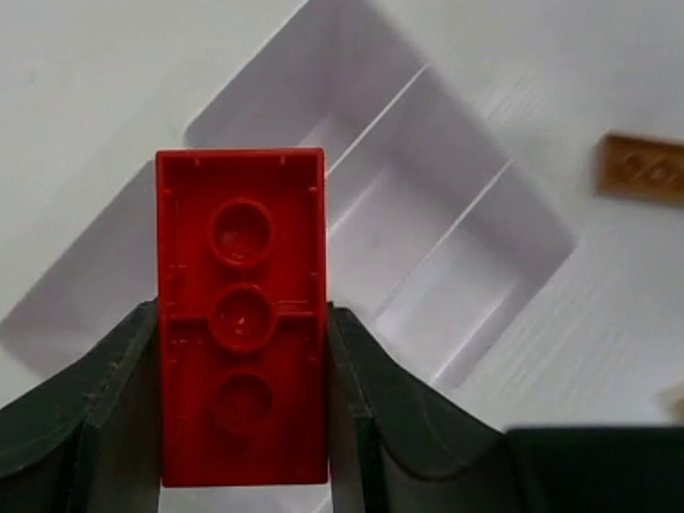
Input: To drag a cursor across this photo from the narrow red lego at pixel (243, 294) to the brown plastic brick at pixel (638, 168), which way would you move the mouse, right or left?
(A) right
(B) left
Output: (A) right
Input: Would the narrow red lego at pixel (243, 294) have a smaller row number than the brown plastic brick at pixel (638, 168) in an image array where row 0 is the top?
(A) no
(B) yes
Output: (A) no
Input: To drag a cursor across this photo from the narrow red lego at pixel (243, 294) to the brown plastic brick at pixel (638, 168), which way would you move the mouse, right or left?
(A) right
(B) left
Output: (A) right
